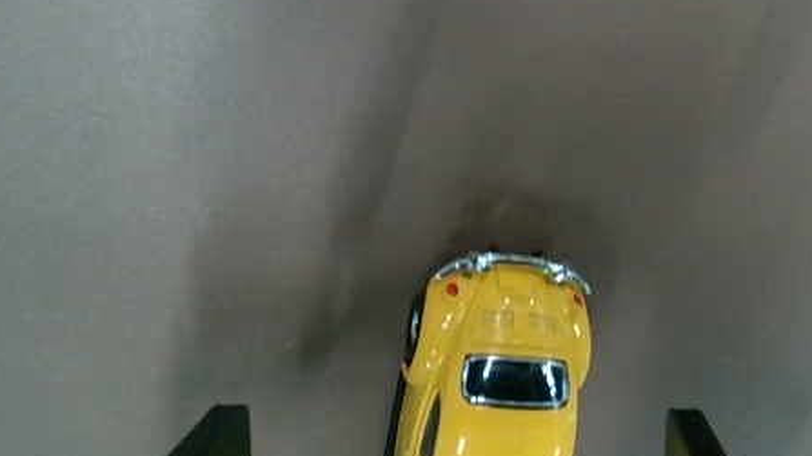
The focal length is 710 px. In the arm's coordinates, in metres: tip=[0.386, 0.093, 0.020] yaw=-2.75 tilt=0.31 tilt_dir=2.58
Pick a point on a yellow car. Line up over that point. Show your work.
Yellow car: at (485, 413)
Going straight down, the gripper lands at: (460, 423)
Gap right in the picture ≈ 0.005 m
Gap up in the picture ≈ 0.009 m
Picture right, in the arm's axes = (cos(yaw), sin(yaw)) = (cos(-2.75), sin(-2.75)) = (-0.924, -0.382)
Picture up, in the arm's axes = (-sin(yaw), cos(yaw)) = (0.382, -0.924)
Move = gap right * picture right + gap up * picture up = 0.005 * (-0.924, -0.382) + 0.009 * (0.382, -0.924) = (-0.001, -0.010) m
New position = tip + move = (0.386, 0.093) + (-0.001, -0.010) = (0.385, 0.083) m
Length of the move = sqrt((-0.001)^2 + (-0.010)^2) = 0.010 m
Lined up already (within 0.02 m)? 0.010 < 0.02, so yes
